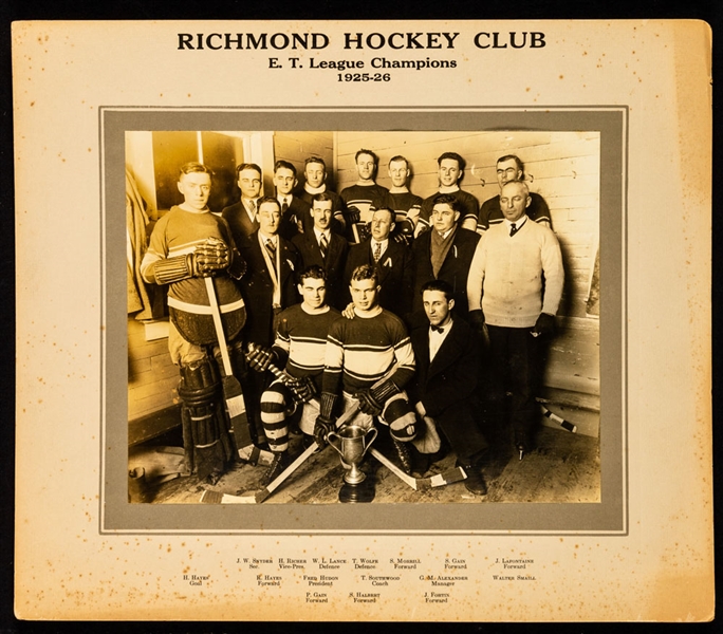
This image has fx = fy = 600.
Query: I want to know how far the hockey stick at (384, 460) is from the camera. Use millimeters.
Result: 3413 millimeters.
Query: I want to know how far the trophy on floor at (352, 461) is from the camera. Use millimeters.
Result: 3397 millimeters.
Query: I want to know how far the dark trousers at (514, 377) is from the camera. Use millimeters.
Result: 3425 millimeters.
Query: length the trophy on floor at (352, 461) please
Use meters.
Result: 0.431 meters.
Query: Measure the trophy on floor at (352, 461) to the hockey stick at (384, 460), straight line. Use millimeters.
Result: 180 millimeters.
